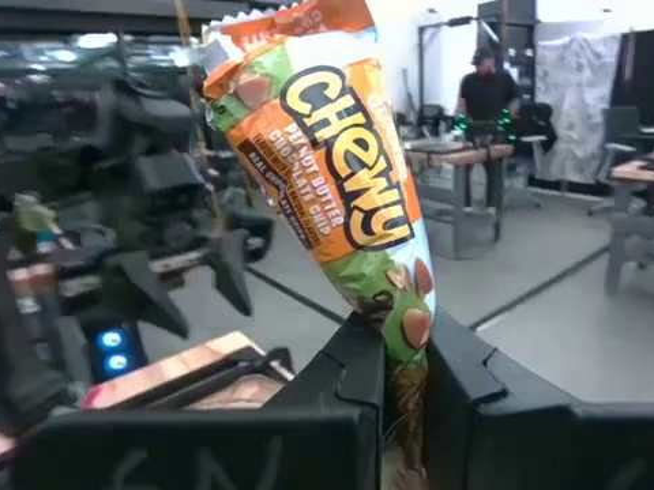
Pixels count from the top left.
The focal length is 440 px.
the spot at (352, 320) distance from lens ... 0.09 m
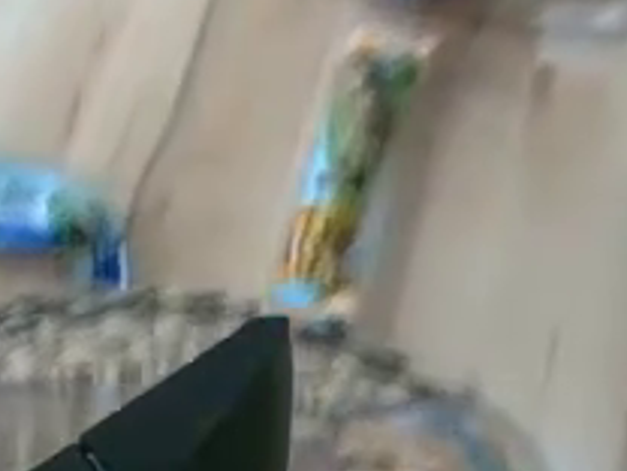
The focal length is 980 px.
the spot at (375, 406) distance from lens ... 0.37 m
